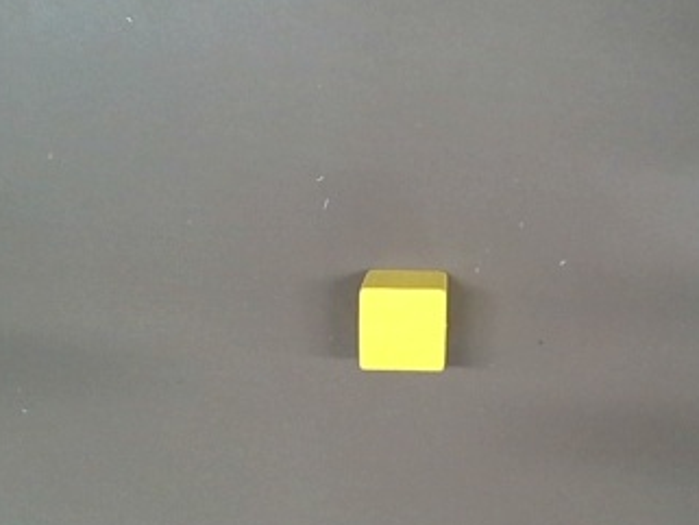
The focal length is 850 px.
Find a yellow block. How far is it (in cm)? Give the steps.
Position in the image: (399, 301)
Endpoints: (403, 271), (403, 369)
Size in the image = 369 - 271 = 98 px
Physical size: about 5.8 cm
Depth = focal length * physical size / size in the image = 850 * 5.8 / 98 = 50.3 cm
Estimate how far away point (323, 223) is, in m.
0.515
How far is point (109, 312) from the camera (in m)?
0.534
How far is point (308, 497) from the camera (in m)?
0.567
